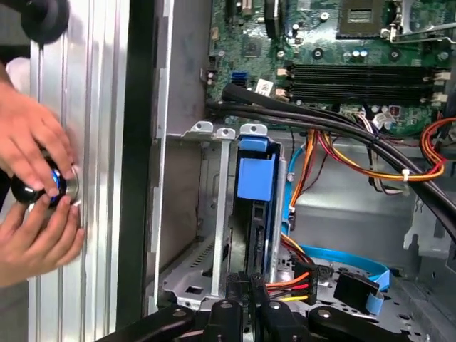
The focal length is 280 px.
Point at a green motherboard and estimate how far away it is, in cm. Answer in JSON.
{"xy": [311, 40], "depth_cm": 29.8}
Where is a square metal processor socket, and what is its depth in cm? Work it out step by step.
Location: (360, 16)
Edge pixels: (338, 19), (382, 19)
Apparent size = 382 − 338 = 44 px
Actual size ≈ 4.2 cm
Depth = focal length × actual size / apparent size = 280 × 4.2 / 44 = 26.7 cm
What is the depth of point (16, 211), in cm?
36.6
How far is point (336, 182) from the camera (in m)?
0.32
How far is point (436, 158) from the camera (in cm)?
23.8
